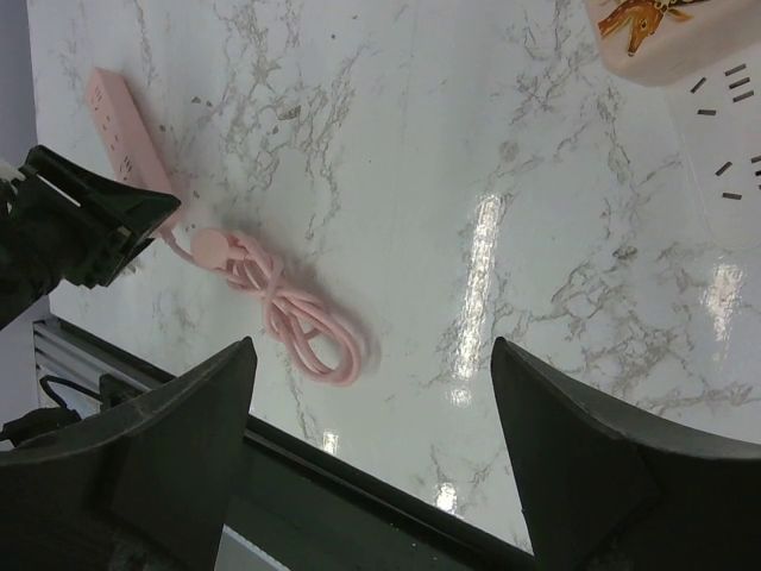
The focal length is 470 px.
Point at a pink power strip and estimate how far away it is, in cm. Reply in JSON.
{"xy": [125, 137], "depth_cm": 46.0}
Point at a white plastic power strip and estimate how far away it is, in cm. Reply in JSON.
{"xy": [715, 104], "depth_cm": 21.6}
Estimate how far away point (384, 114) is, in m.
0.347
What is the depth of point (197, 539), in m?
0.102
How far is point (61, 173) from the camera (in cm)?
36.1
